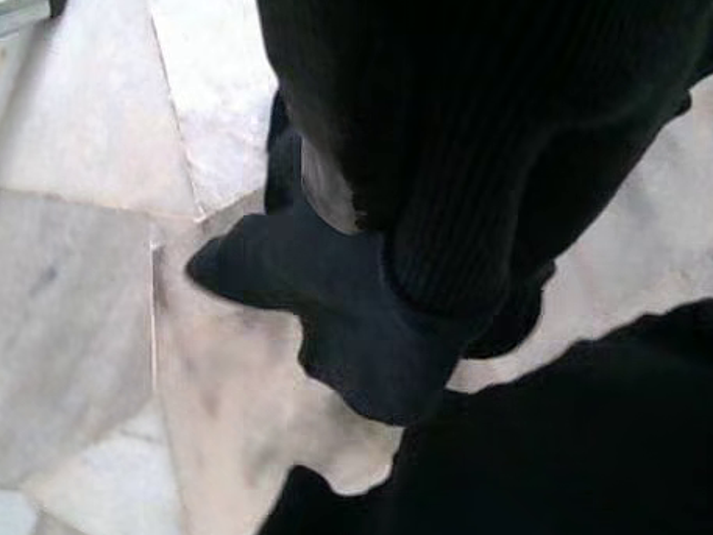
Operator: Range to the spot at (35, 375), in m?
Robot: The depth is 0.648 m.
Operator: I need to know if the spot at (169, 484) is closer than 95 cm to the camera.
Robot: yes
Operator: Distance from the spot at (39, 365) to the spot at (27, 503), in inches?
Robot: About 5.7 in, straight-line.
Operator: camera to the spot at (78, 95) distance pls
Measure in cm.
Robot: About 62.9 cm.
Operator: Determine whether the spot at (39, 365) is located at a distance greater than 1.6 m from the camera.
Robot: no
